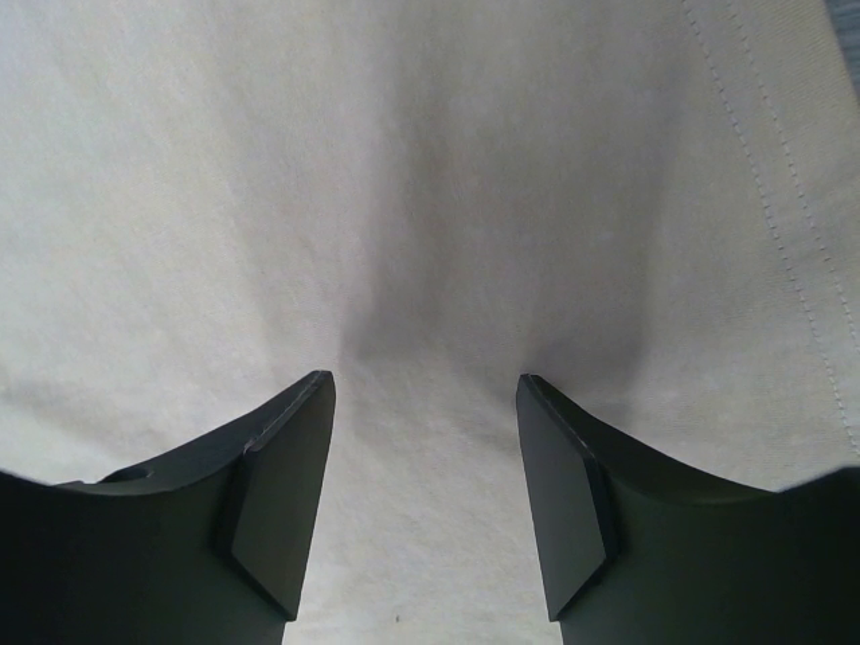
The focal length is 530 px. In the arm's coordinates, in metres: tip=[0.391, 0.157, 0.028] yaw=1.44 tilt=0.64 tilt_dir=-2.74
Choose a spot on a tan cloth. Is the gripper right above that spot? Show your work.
Tan cloth: at (432, 202)
Going straight down, the gripper lands at: (435, 370)
Gap right in the picture ≈ -0.002 m
Gap up in the picture ≈ 0.050 m
Picture right, in the arm's axes = (cos(yaw), sin(yaw)) = (cos(1.44), sin(1.44)) = (0.130, 0.991)
Picture up, in the arm's axes = (-sin(yaw), cos(yaw)) = (-0.991, 0.130)
Move = gap right · picture right + gap up · picture up = -0.002 · (0.130, 0.991) + 0.050 · (-0.991, 0.130) = (-0.050, 0.005) m
New position = tip + move = (0.391, 0.157) + (-0.050, 0.005) = (0.341, 0.162) m
Length of the move = √((-0.050)² + 0.005²) = 0.050 m
Lined up (within 0.02 m)? 0.050 ≥ 0.02, so no
